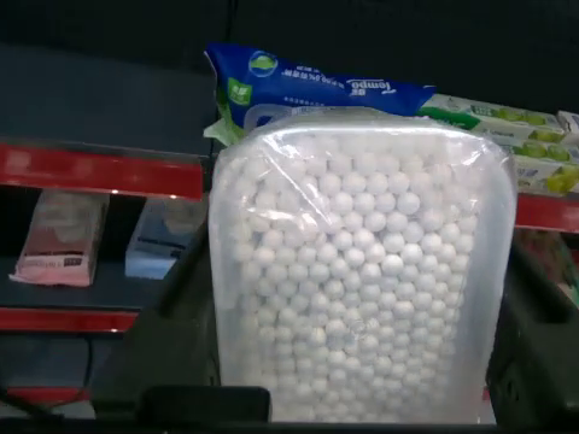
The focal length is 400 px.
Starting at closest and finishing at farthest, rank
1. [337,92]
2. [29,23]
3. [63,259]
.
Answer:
[337,92] → [29,23] → [63,259]

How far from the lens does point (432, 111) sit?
43.1 cm

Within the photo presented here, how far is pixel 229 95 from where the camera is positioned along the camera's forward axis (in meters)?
0.348

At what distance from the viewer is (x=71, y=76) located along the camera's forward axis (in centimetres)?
44.9

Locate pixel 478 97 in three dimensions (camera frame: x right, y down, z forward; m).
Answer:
(0.292, -0.186, 0.604)

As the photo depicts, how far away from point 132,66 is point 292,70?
233 millimetres

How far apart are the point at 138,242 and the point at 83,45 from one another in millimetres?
376

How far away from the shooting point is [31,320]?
0.737 meters

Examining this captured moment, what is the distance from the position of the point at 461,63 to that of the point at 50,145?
1.926 ft

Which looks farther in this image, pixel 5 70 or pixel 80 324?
pixel 80 324

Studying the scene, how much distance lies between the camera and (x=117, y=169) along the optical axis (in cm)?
40.5

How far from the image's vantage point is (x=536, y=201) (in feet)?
1.505

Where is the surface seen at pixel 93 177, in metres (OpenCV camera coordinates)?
(-0.193, -0.038, 0.407)

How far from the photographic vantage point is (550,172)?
0.430 metres

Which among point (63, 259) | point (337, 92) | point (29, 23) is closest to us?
point (337, 92)

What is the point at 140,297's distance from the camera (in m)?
0.748

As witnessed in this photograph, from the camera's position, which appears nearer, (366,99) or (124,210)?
(366,99)

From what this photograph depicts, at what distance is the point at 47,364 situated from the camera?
100.1 centimetres

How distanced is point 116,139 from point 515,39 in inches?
24.63

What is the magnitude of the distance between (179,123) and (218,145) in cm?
5.0

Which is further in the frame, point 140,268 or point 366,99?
point 140,268

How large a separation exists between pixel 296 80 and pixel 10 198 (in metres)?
0.729

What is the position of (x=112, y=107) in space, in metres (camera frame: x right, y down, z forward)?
(-0.185, -0.114, 0.431)
